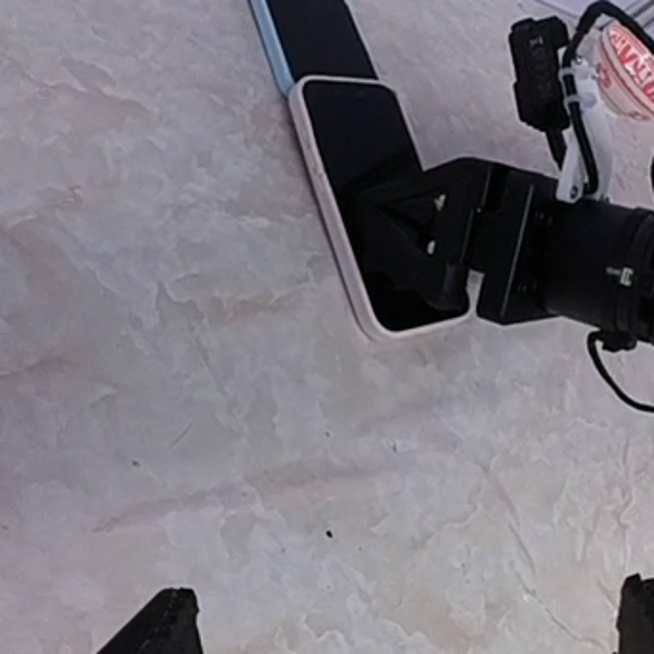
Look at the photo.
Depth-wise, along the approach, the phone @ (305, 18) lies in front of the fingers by 37 centimeters.
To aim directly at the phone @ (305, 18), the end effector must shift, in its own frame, up.
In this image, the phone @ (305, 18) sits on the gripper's left.
